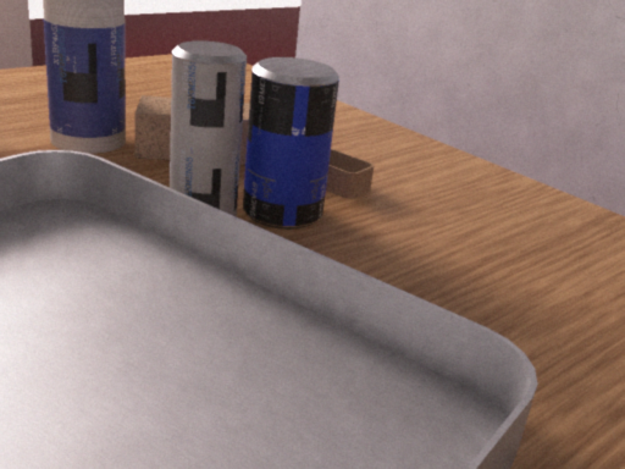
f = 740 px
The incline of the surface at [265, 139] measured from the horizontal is 90 deg.
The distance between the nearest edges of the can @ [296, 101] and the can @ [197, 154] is 0.007 metres.
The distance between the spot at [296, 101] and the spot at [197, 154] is 0.081 metres.
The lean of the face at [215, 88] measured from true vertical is 0 deg.
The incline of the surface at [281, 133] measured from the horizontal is 90 deg.
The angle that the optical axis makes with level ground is 26 deg.
